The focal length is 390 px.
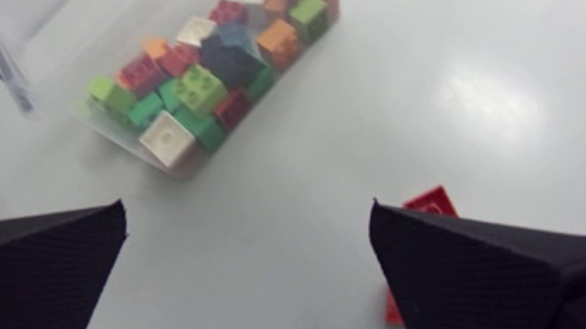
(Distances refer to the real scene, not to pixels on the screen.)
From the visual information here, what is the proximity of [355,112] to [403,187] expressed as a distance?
7.6 centimetres

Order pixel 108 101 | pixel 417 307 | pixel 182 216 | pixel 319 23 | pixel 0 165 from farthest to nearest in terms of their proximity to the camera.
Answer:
pixel 0 165 > pixel 319 23 > pixel 182 216 > pixel 108 101 > pixel 417 307

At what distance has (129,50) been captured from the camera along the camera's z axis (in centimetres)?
18.9

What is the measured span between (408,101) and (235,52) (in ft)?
0.483

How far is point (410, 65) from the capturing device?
323 millimetres

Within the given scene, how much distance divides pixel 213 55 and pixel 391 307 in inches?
8.09

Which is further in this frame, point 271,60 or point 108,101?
point 271,60

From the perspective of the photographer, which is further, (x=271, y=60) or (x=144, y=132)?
(x=271, y=60)

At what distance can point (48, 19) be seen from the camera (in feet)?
0.887

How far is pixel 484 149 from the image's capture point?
0.281m

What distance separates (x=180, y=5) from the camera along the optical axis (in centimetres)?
19.5

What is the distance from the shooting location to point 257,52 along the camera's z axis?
0.961ft

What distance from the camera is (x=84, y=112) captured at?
0.197 meters

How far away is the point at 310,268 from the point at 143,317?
0.460 ft

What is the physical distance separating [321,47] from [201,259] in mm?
216

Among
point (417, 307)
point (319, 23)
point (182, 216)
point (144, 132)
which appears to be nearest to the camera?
point (417, 307)

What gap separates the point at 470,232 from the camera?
2.78 inches

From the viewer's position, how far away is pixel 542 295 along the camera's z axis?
0.048 m

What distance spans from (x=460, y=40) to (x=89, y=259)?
1.126ft

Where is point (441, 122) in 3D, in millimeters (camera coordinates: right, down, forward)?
(120, -31, 297)

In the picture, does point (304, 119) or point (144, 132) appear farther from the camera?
point (304, 119)

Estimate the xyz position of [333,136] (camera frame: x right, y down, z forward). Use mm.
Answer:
(33, -22, 312)

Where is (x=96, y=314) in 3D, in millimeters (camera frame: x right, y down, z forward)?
(-163, 135, 287)
